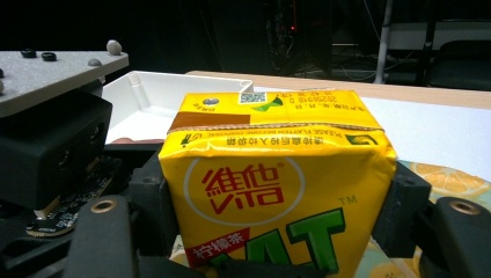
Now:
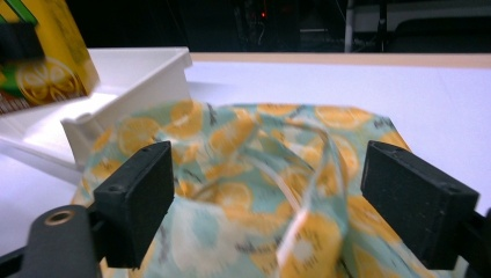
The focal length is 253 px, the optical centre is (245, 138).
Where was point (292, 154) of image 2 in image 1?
hidden
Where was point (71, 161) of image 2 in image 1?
hidden
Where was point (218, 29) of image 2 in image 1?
[249, 42]
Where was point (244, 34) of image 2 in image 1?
[274, 47]
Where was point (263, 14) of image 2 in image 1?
[292, 27]
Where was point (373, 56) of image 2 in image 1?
[438, 91]
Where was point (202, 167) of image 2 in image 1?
hidden
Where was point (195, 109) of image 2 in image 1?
hidden
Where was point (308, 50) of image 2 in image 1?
[337, 65]
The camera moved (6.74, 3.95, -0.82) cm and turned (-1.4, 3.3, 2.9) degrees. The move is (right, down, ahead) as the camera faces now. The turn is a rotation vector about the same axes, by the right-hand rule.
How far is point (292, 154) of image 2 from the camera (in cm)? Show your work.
In image 1: hidden, so can't triangulate
Depth by eye ≈ 18.0 cm
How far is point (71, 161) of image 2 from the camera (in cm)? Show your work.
In image 1: hidden, so can't triangulate
Depth by eye ≈ 30.5 cm
